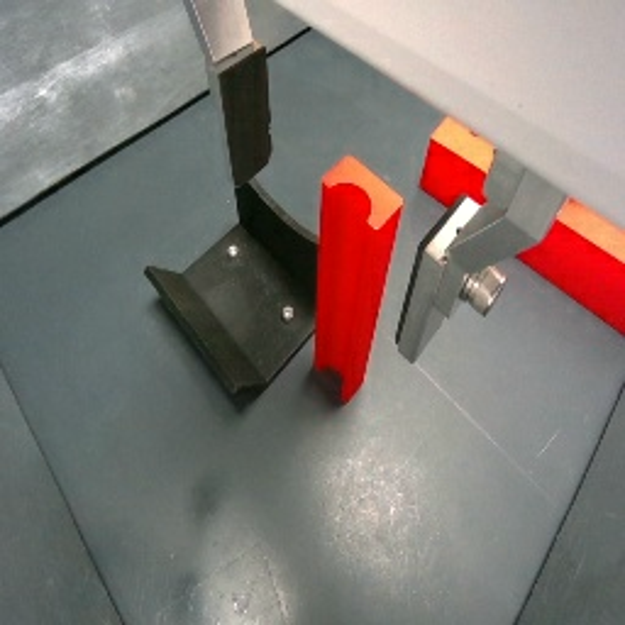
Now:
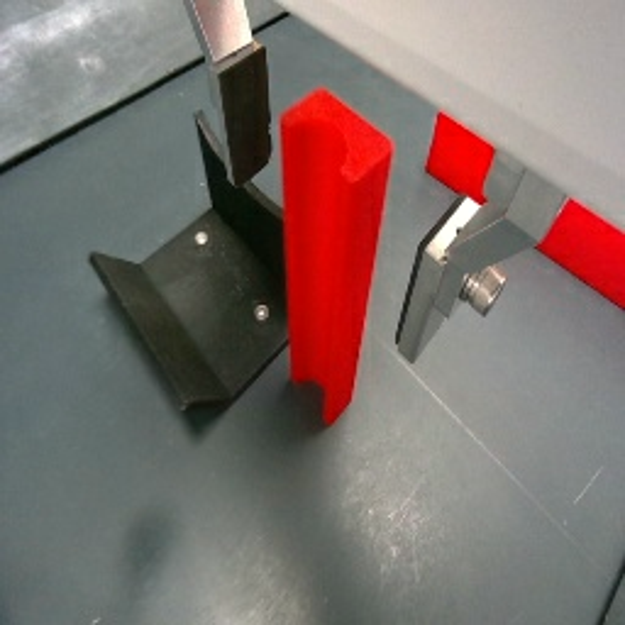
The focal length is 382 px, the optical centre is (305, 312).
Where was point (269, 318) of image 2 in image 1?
[294, 318]
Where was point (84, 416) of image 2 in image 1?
[146, 400]
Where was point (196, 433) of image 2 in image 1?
[239, 412]
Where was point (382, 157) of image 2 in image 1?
[395, 210]
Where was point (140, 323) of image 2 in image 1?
[193, 324]
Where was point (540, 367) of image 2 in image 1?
[514, 352]
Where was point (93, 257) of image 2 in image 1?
[148, 270]
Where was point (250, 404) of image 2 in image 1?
[281, 387]
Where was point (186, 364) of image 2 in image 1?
[231, 357]
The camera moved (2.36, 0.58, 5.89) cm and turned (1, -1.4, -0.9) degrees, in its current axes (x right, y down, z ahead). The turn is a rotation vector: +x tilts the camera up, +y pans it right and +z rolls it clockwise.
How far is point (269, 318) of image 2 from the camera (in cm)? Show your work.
In image 1: (294, 318)
Lens distortion: small
Corrected for the turn = (294, 318) rotated by (-1, 1.4, 0.9) degrees = (303, 325)
Shift in x = 303 - 269 = 34 px
Pixels from centre = 303 - 305 = -2 px
Depth = (focal length · move right - pixels from centre · move ahead) / shift = (382 · 2.36 - (-2) · 5.89) / 34 = (901.52 - (-11.78)) / 34 = 913.3 / 34 = 26.9 cm
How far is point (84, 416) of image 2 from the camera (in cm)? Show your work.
In image 1: (146, 400)
Lens distortion: small, but non-square pixels can throw off triangulation
Depth by eye ≈ 24.9 cm
